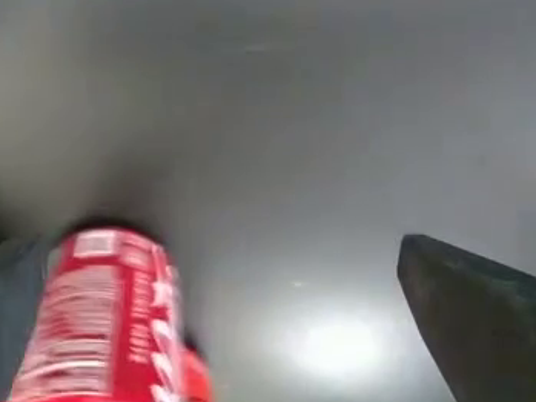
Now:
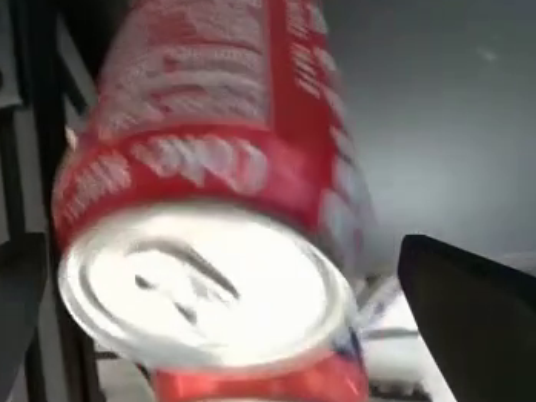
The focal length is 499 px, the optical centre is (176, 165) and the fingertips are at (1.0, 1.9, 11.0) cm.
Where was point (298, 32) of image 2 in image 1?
[139, 314]
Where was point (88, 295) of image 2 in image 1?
out of view
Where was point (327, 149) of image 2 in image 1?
out of view
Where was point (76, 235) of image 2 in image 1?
out of view
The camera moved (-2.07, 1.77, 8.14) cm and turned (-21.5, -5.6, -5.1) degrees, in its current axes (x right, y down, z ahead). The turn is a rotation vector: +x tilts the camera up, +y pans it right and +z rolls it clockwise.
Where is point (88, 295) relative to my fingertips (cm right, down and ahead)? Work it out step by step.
Match in image 1: out of view, so can't triangulate
Depth by eye ≈ 10.1 cm
Right of the camera = (x - centre x) * depth / focal length = (88 - 176) * 10.1 / 499 = -1.8 cm
Down from the camera = (y - centre y) * depth / focal length = (295 - 165) * 10.1 / 499 = 2.6 cm
From the fingertips = (right, down, depth) - fingertips = (-1.8, 2.6, 10.1) - (1.0, 1.9, 11.0) = (-2.8, 0.7, -0.9) cm
Between the fingers? maybe
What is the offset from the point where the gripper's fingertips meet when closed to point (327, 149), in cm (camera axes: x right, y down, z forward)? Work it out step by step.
Match in image 1: out of view, so can't triangulate
Depth by eye ≈ 9.6 cm
Right of the camera = (x - centre x) * depth / focal length = (327 - 176) * 9.6 / 499 = 2.9 cm
Down from the camera = (y - centre y) * depth / focal length = (149 - 165) * 9.6 / 499 = -0.3 cm
From the fingertips = (right, down, depth) - fingertips = (2.9, -0.3, 9.6) - (1.0, 1.9, 11.0) = (1.9, -2.2, -1.4) cm
Between the fingers? no
